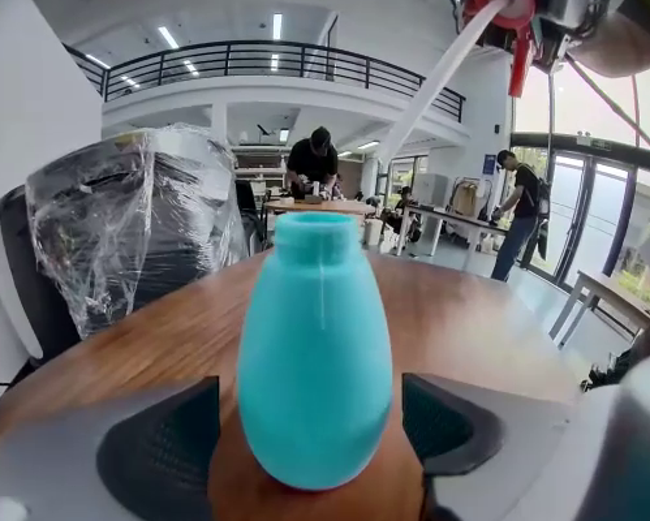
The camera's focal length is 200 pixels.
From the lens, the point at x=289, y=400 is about 0.064 m away.
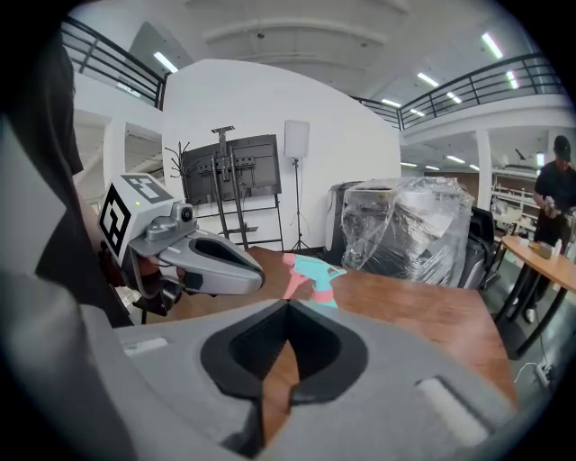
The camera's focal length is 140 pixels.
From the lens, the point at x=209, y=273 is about 0.098 m away.
